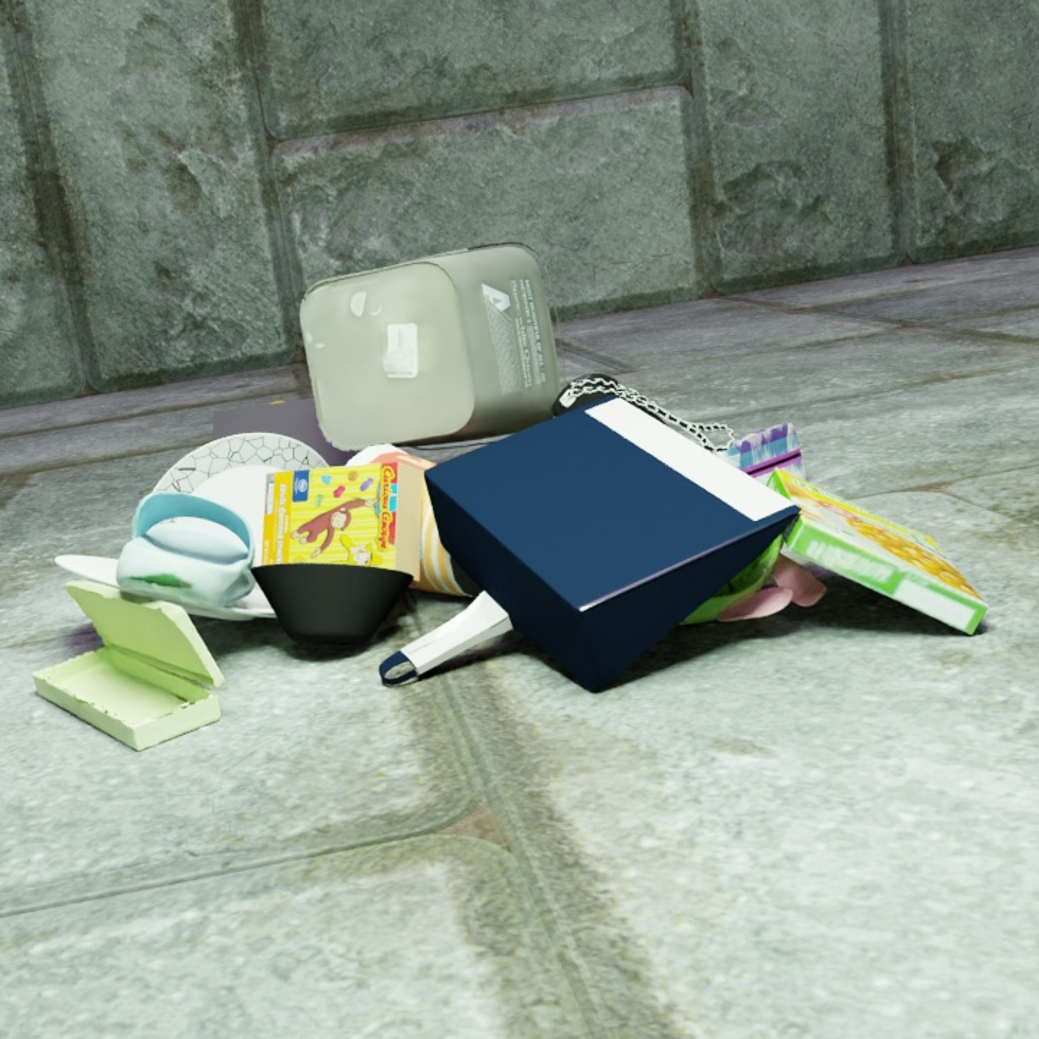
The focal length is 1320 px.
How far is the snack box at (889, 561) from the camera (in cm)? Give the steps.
Edges: (768, 485), (968, 582)
Physical size across the view: about 15.5 cm
Size in the image = sqrt((968 - 768)^2 + (582 - 485)^2) = 222 px
Distance from the camera = focal length * physical size / size in the image = 1320 * 15.5 / 222 = 92.2 cm
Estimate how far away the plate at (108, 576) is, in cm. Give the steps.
Edges: (57, 565), (271, 607)
Physical size across the view: about 17.8 cm
Size in the image = sqrt((271 - 57)^2 + (607 - 565)^2) = 218 px
Distance from the camera = focal length * physical size / size in the image = 1320 * 17.8 / 218 = 107.8 cm
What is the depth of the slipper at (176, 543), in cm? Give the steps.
Edges: (121, 551), (252, 550)
Physical size across the view: about 10.0 cm
Size in the image = sqrt((252 - 121)^2 + (551 - 550)^2) = 131 px
Distance from the camera = focal length * physical size / size in the image = 1320 * 10.0 / 131 = 100.8 cm
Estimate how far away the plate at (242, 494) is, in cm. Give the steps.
Edges: (324, 458), (249, 550)
Physical size across the view: about 11.1 cm
Size in the image = sqrt((324 - 249)^2 + (550 - 458)^2) = 119 px
Distance from the camera = focal length * physical size / size in the image = 1320 * 11.1 / 119 = 123.1 cm
